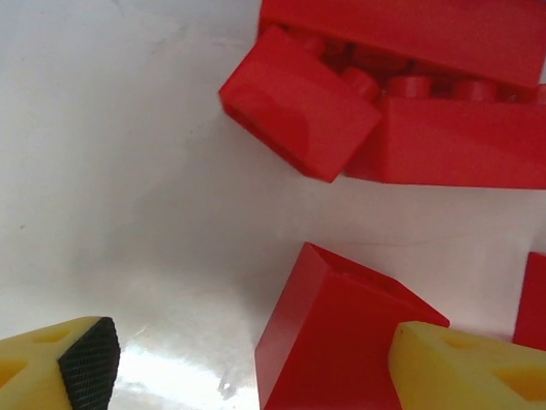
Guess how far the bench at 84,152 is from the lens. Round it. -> 11 centimetres
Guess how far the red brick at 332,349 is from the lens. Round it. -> 9 centimetres
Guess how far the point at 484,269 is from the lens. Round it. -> 13 centimetres
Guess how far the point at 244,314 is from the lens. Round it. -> 12 centimetres
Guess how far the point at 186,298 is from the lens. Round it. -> 12 centimetres
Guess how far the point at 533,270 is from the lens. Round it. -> 13 centimetres
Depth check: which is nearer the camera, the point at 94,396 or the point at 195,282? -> The point at 94,396
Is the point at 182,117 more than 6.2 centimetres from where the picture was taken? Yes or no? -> Yes
